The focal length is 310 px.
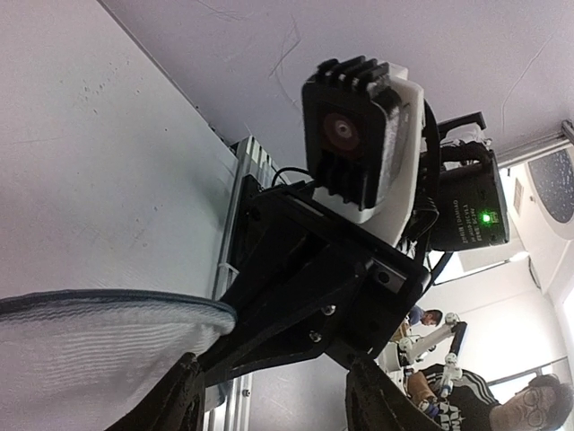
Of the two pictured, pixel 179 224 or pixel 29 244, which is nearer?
pixel 29 244

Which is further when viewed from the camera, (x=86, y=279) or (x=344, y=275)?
(x=86, y=279)

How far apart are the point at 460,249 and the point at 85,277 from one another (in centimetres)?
32.3

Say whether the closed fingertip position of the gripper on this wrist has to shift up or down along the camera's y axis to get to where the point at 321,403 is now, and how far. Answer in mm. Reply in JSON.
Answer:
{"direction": "down", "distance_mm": 367}

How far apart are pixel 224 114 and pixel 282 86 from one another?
0.406 ft

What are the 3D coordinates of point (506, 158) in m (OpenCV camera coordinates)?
(0.531, -0.123, 0.576)

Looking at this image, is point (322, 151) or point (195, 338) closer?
point (195, 338)

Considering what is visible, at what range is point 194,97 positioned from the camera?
1.732ft

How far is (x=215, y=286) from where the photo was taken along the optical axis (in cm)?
42.6

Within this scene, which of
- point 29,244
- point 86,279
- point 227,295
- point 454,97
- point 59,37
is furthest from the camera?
point 454,97

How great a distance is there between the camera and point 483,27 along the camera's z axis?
0.38m

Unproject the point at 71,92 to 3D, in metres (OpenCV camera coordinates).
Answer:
(-0.249, -0.142, 0.288)

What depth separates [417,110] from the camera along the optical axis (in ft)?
0.31

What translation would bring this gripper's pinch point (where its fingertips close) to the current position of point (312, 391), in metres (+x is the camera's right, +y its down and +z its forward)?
(0.069, 0.320, 0.465)

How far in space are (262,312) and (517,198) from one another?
16.770 ft

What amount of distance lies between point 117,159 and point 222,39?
0.27m

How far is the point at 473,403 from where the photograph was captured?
0.80 metres

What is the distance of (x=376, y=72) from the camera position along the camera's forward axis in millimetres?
91

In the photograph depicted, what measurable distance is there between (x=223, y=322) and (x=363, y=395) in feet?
0.18

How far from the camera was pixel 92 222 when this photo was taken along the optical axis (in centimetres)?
28.2

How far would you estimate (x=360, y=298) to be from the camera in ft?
0.49

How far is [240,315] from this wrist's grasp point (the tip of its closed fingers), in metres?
0.03

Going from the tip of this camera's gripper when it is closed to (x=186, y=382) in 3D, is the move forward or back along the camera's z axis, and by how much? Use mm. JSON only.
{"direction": "back", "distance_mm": 18}

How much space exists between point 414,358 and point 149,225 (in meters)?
1.00

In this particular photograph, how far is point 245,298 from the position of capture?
0.388 ft

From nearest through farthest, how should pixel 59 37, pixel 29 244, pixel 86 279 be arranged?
pixel 29 244 → pixel 86 279 → pixel 59 37

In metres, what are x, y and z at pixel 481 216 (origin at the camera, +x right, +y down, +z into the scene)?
(0.122, 0.004, 0.158)
